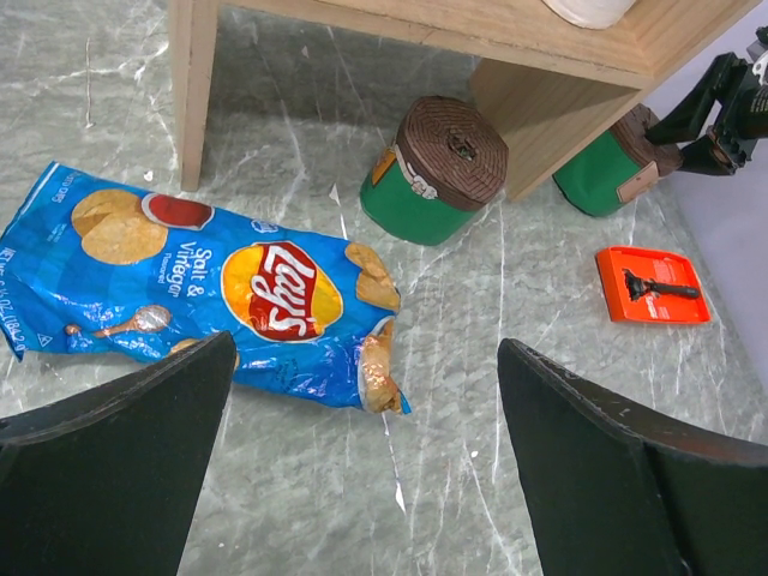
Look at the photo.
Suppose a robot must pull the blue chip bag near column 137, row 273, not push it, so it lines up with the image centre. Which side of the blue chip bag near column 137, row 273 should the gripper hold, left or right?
Right.
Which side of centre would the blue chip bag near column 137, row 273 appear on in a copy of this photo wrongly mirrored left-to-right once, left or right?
Right.
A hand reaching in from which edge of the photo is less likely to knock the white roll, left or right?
Left.
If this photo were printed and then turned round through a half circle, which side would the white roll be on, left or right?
Left.
